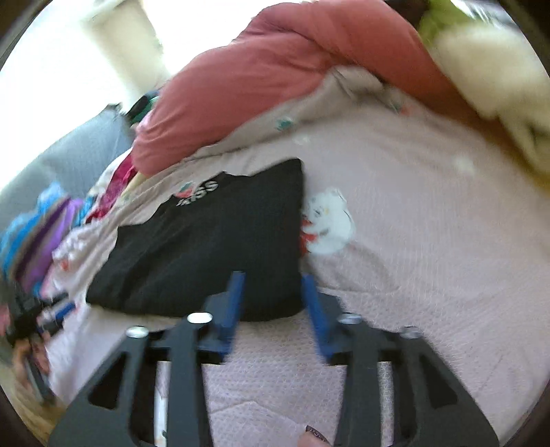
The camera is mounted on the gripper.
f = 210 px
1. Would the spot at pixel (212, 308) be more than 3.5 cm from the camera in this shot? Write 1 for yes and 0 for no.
1
